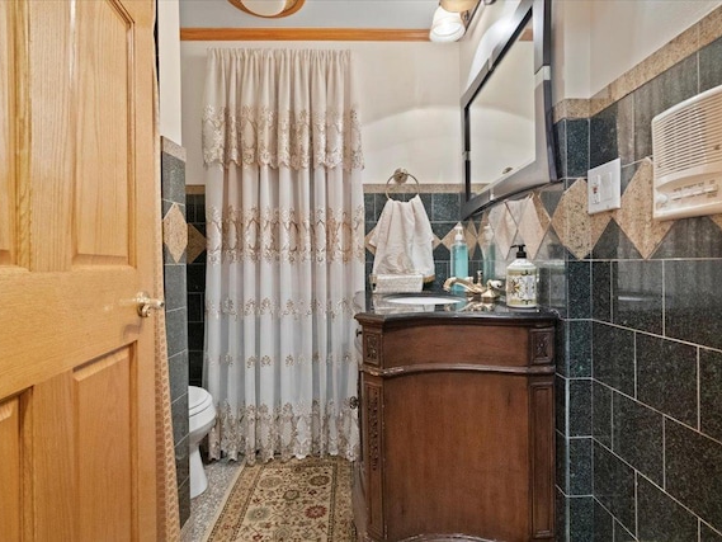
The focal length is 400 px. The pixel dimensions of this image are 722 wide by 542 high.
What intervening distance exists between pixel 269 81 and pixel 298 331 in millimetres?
1377

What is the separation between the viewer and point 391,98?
7.59 ft

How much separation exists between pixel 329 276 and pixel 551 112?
4.44ft

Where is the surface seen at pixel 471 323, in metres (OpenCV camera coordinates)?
(0.34, 0.16, 1.23)

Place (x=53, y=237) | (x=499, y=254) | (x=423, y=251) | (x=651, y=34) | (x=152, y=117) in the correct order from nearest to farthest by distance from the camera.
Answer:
(x=53, y=237)
(x=651, y=34)
(x=152, y=117)
(x=499, y=254)
(x=423, y=251)

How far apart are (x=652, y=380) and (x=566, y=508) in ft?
1.64

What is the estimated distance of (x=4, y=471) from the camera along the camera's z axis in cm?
58

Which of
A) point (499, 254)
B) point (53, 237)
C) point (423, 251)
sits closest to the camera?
point (53, 237)

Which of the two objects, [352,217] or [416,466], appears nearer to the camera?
[416,466]

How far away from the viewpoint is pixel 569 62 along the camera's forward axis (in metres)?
1.18

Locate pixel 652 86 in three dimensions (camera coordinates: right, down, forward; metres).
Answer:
(0.68, -0.43, 0.92)

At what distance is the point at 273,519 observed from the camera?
1.67 m

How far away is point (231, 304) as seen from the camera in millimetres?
2192

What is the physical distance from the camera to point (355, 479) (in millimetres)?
1634

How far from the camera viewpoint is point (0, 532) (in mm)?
572

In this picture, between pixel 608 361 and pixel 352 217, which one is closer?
pixel 608 361

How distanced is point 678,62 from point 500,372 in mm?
882

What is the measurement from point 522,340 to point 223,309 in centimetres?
161

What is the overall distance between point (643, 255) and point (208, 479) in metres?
2.10

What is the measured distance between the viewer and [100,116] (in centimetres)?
85

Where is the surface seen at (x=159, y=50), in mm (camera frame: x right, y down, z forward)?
(-725, -793, 1443)

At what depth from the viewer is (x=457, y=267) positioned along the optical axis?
83.8 inches

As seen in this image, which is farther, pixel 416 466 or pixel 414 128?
pixel 414 128
